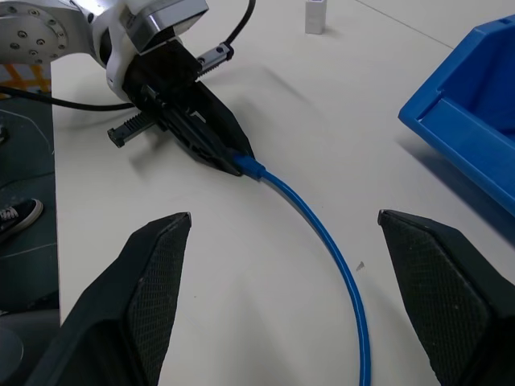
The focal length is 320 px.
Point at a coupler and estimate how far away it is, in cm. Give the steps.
Position in the image: (315, 17)
Endpoints: (305, 17), (325, 17)
Span in the image = 325 - 305 = 20 px
Physical span ≈ 2.1 cm
Depth = focal length × physical span / span in the image = 320 × 2.1 / 20 = 33.6 cm
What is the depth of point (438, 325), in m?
0.070
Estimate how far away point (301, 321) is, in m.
0.167
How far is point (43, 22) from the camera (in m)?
0.223
